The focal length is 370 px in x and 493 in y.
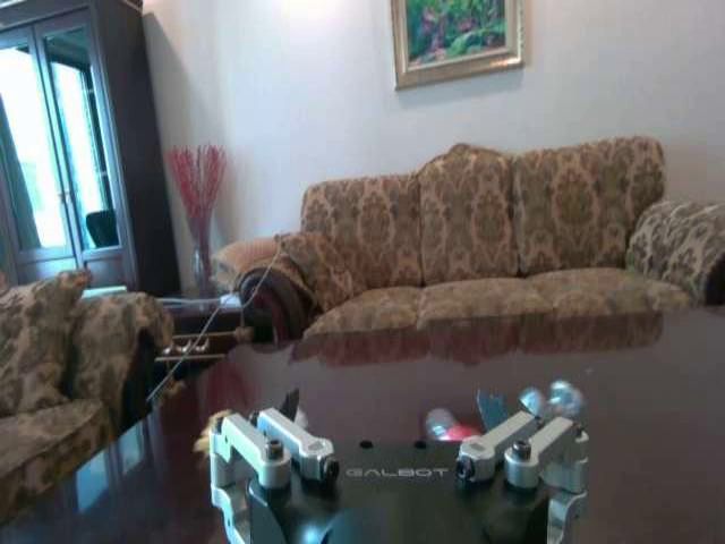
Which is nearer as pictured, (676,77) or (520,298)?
(520,298)

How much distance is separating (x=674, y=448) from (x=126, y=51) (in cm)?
314.1

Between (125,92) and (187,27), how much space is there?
552 millimetres

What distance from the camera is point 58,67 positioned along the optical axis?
240.5cm

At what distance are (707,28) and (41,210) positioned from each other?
4.26 m

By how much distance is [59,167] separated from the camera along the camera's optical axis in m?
2.45

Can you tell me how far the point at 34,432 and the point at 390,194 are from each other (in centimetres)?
171.7

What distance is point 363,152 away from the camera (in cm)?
247.0

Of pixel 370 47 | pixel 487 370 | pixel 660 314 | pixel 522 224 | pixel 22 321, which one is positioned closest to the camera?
pixel 487 370

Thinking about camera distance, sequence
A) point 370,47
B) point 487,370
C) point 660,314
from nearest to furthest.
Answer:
point 487,370 < point 660,314 < point 370,47

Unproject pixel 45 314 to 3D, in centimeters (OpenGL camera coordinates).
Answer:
(-110.3, -9.5, -124.7)

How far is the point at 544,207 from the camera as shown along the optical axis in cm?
198.1

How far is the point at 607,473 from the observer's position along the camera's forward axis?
498 millimetres

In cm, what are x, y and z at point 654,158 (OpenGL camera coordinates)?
(148.2, 46.4, -189.6)

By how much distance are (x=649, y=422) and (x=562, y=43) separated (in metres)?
2.14

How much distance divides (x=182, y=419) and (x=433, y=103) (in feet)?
6.77

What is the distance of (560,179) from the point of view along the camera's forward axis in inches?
77.78

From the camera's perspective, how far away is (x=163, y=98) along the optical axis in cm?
269.5

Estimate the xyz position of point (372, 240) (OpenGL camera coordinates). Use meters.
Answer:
(0.026, 0.163, -2.167)

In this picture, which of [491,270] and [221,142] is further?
[221,142]

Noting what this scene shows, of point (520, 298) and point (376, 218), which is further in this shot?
point (376, 218)

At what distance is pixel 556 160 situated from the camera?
200.3 centimetres

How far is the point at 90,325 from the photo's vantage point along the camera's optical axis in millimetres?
1301
